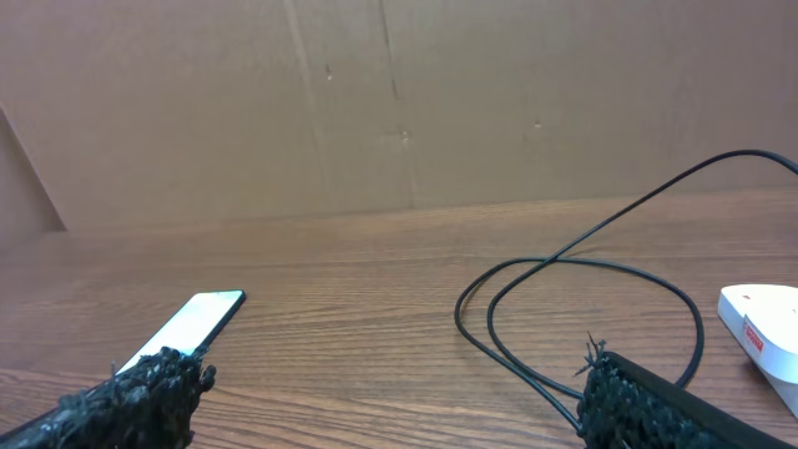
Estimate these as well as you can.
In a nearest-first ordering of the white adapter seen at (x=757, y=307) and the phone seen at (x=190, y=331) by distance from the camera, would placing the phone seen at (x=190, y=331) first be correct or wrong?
Wrong.

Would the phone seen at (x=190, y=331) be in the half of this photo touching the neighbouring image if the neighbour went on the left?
Yes.

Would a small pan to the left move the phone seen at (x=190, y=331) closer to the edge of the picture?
No.

